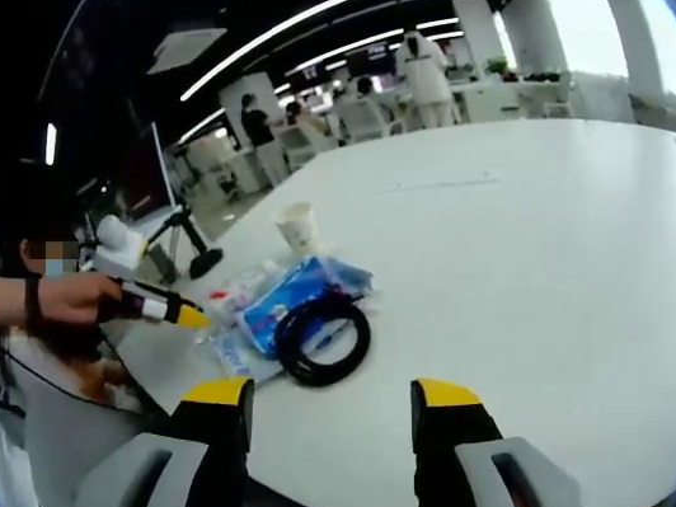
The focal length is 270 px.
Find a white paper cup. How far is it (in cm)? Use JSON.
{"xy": [294, 228], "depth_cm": 41.9}
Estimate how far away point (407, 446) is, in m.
0.167
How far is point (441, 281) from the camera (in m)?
0.305
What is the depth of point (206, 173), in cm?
446.2
